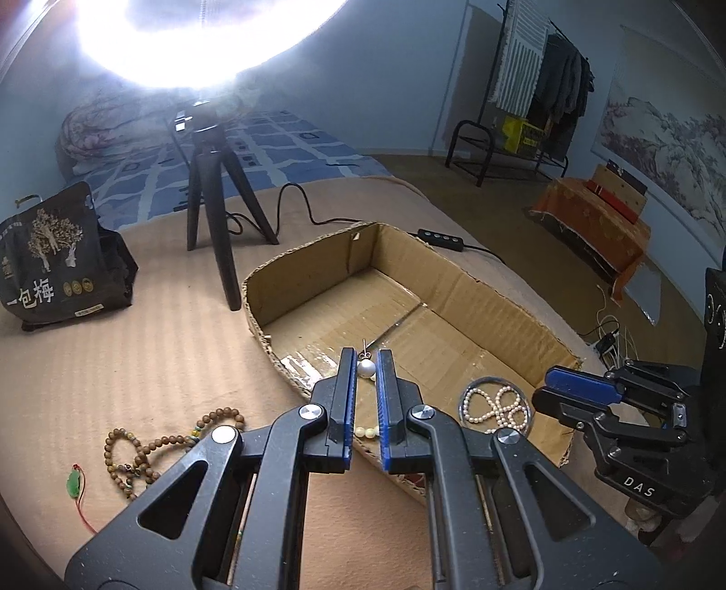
Relative to the camera, the spot at pixel [576, 165] is deeper than the spot at pixel [265, 229] by 1.71 m.
Of the spot at pixel [435, 117] and the spot at pixel [565, 233], the camera is farther from the spot at pixel [435, 117].
The distance from the camera to the spot at pixel [598, 267] is 1.19 m.
The distance between the lens and the spot at pixel [211, 159] is 0.21 m.
